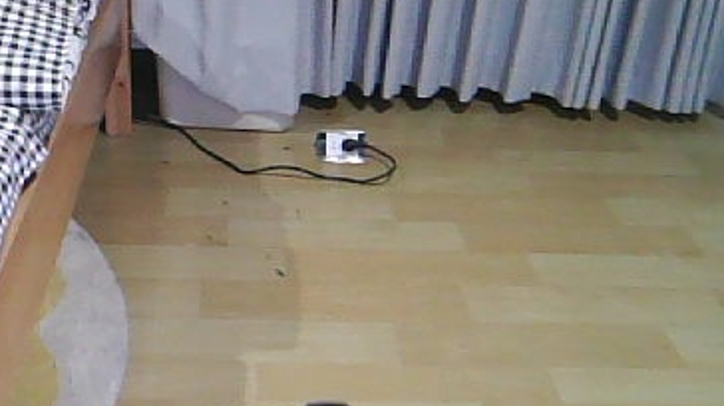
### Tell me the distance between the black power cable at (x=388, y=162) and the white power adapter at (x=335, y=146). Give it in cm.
13.4 cm

